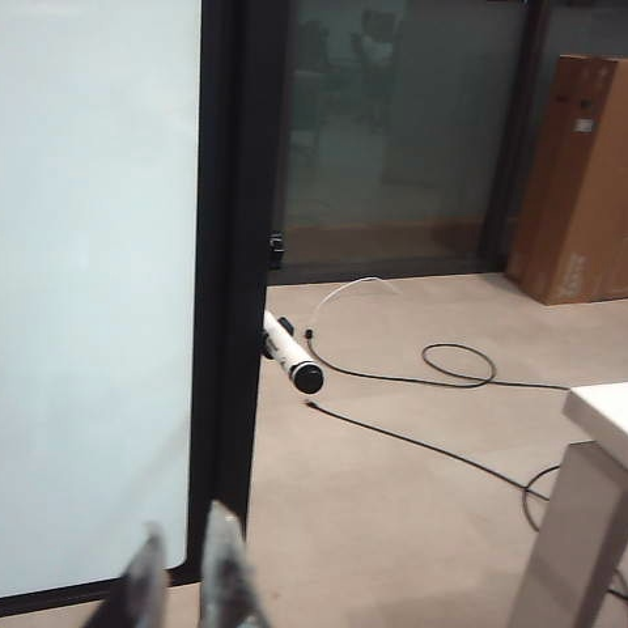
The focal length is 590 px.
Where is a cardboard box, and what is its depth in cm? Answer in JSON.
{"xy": [585, 170], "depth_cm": 236.6}
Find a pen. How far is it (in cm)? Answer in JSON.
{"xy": [288, 355], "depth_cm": 30.2}
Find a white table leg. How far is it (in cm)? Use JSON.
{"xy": [582, 525], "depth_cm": 47.0}
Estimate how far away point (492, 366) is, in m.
2.071
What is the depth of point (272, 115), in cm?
27.4
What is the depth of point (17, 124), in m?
0.262
